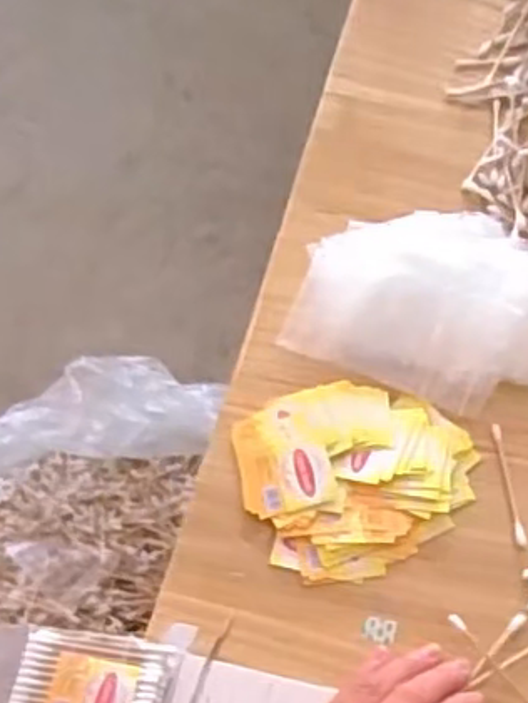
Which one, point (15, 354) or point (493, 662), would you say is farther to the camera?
point (15, 354)

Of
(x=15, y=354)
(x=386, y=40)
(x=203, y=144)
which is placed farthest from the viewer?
(x=203, y=144)

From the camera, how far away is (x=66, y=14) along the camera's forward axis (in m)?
1.552

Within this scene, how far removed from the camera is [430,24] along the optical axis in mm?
691

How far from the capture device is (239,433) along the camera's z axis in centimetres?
53.5

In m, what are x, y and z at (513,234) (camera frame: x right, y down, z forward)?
(0.147, -0.067, 0.579)

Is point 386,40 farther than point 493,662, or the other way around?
point 386,40

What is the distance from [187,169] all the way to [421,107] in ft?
2.427

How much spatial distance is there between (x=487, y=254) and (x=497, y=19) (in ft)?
0.683

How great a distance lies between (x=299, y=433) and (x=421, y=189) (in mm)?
190

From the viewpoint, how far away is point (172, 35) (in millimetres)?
1475

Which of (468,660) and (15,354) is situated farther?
(15,354)

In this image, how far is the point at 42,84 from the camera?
149.4 cm

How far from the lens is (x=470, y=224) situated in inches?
23.21

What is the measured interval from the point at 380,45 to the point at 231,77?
0.793 meters

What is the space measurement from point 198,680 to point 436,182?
1.115 feet

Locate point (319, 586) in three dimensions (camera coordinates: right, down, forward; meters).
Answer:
(0.029, 0.121, 0.485)

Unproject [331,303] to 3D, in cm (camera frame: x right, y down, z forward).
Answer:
(3.9, -2.6, 55.5)

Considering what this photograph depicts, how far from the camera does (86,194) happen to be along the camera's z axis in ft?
4.371

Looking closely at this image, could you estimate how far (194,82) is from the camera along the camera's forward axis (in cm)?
143.6

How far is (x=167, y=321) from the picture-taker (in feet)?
4.140

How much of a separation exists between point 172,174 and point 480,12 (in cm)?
70.1

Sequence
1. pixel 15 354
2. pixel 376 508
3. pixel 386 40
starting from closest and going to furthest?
pixel 376 508 < pixel 386 40 < pixel 15 354
